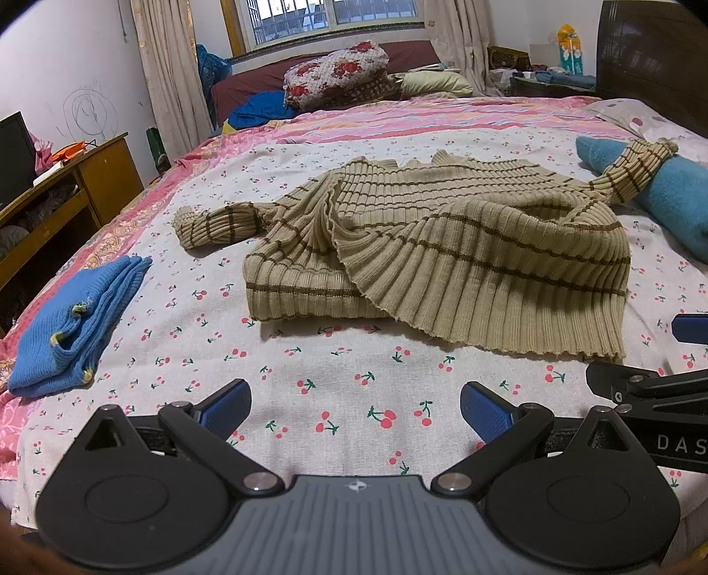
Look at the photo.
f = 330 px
- How much farther from the camera is the point at (116, 193) than the point at (401, 290)? Tell me briefly.
- 887 millimeters behind.
- How much farther from the camera is the point at (299, 51) than the point at (368, 400)? Tell me briefly.
- 1629 millimeters behind.
- What's the z-distance of the point at (305, 356) from the camera? Answer in a sentence.
- The camera is 228 millimeters from the point at (305, 356).
- Depth estimate for the point at (497, 413), please. Answer in a sentence.
- That's 104 millimeters.
- How far away does the point at (218, 254) sit from the point where this was shot? Tell me briefly.
- 345 millimeters, roughly.
